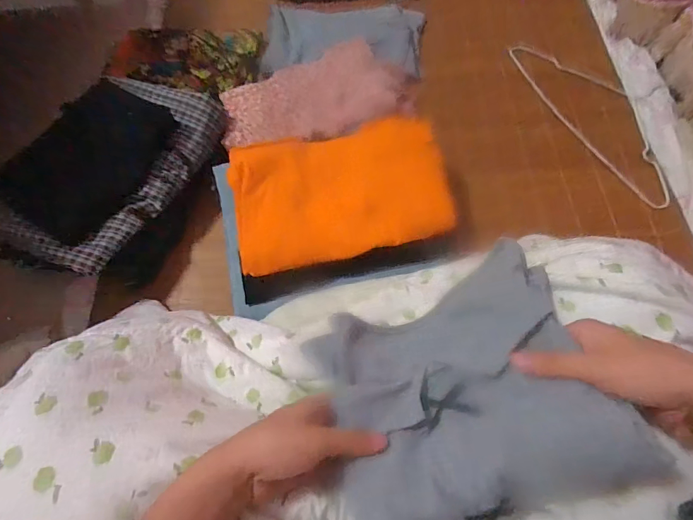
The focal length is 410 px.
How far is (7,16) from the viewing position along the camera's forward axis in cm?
59.3

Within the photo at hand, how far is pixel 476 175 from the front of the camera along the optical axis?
663mm

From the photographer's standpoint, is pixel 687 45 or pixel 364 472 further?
pixel 687 45

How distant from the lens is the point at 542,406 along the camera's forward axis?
30.9 cm

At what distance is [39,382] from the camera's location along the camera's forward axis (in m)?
0.348

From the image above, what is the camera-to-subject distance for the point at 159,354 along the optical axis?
42.2 cm

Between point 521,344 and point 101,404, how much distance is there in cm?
35.2

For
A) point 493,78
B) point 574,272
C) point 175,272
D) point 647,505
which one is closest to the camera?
point 647,505

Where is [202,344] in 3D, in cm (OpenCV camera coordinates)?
(-15.5, 9.2, 44.1)

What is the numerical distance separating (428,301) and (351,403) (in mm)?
174

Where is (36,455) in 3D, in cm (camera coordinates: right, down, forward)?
(-22.7, 14.4, 30.0)

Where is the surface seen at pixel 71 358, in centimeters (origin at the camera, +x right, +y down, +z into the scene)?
(-25.4, 9.1, 37.7)

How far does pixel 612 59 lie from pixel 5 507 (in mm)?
1016

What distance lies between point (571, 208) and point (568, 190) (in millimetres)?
31

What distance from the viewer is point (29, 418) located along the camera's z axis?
0.319 m

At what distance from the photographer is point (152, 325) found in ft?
1.421

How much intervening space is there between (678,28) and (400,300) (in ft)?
2.214

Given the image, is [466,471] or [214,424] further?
[214,424]

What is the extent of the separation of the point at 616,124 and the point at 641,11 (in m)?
0.204

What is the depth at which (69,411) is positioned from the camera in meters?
0.328

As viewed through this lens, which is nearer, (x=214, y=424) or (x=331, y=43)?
(x=214, y=424)

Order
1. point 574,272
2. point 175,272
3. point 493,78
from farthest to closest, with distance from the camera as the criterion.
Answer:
point 493,78
point 175,272
point 574,272

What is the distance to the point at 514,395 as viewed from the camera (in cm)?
32.2
